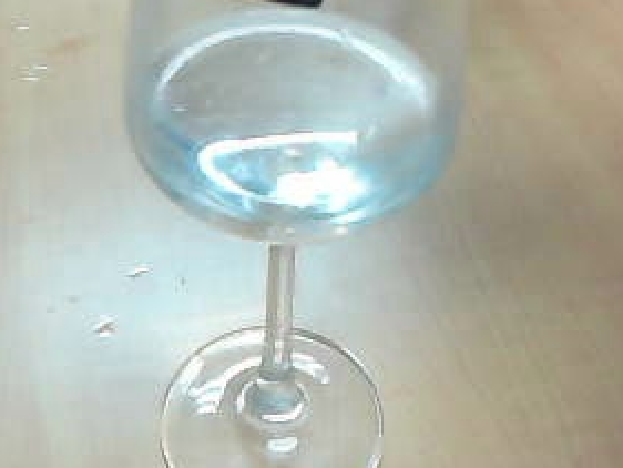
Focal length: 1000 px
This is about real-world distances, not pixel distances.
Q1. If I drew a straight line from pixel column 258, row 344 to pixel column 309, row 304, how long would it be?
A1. approximately 28 millimetres

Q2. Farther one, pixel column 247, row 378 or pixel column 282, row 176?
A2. pixel column 247, row 378

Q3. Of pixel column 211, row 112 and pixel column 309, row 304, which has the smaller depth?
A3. pixel column 211, row 112

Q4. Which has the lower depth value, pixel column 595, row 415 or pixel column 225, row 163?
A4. pixel column 225, row 163

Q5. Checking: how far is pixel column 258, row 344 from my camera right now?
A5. approximately 351 millimetres

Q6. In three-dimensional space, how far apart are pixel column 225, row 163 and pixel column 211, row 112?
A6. approximately 12 millimetres

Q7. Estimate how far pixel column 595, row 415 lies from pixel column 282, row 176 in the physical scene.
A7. approximately 190 millimetres

